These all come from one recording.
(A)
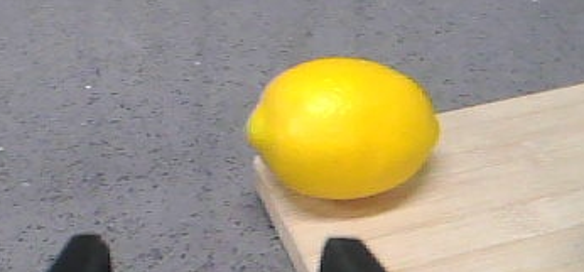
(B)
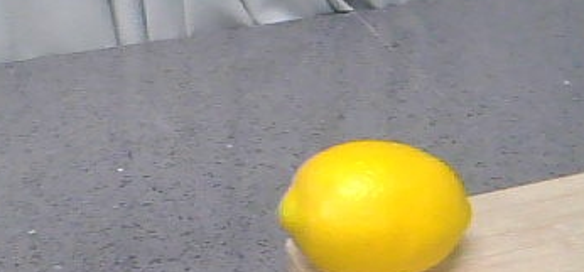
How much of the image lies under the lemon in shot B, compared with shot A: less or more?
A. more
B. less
B
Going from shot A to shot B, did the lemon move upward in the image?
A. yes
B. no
B
